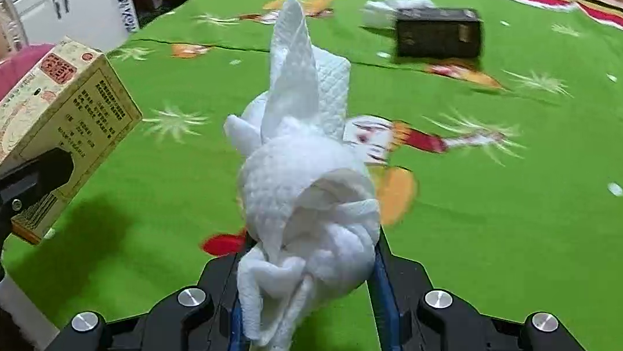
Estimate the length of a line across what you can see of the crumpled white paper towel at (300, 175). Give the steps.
Actual size ≈ 3.7 cm
Edge pixels: (238, 181), (368, 170)
Size in pixels = √((368 - 238)² + (181 - 170)²) = 130 px
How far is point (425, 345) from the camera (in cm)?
6.5
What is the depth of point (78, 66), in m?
0.140
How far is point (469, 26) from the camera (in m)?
0.293
